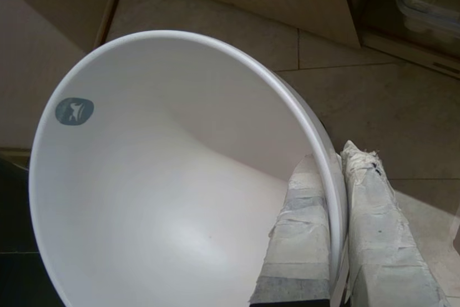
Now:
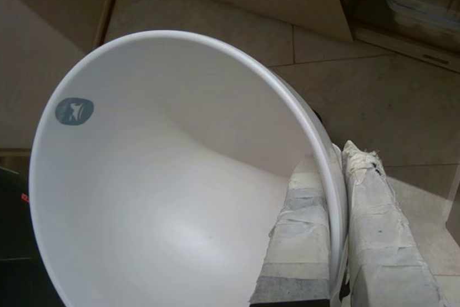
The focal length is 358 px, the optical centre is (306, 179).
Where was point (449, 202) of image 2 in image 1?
[457, 219]
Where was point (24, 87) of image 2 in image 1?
[20, 85]
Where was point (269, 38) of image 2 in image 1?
[274, 42]
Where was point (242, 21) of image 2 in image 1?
[246, 24]
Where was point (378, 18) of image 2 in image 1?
[387, 23]
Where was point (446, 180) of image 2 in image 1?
[455, 195]
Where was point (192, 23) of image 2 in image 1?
[196, 25]
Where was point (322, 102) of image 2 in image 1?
[326, 110]
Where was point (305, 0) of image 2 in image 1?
[311, 2]
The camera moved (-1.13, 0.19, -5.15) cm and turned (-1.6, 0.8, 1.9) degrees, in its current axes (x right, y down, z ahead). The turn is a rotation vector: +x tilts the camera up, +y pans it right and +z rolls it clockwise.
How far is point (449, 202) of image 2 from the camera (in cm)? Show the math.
Same point in image 1: (457, 219)
Lens distortion: small
Without the rotation = (457, 219) rotated by (1.6, -0.8, -1.9) degrees = (452, 204)
Shift in x = 452 − 449 = 3 px, too small to triangulate
Estimated depth ≈ 106.8 cm
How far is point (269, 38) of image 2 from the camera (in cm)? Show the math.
Same point in image 1: (274, 42)
Lens distortion: small
Without the rotation = (274, 42) rotated by (1.6, -0.8, -1.9) degrees = (264, 31)
Shift in y = 31 − 38 = -7 px, too small to triangulate
Estimated depth ≈ 116.1 cm
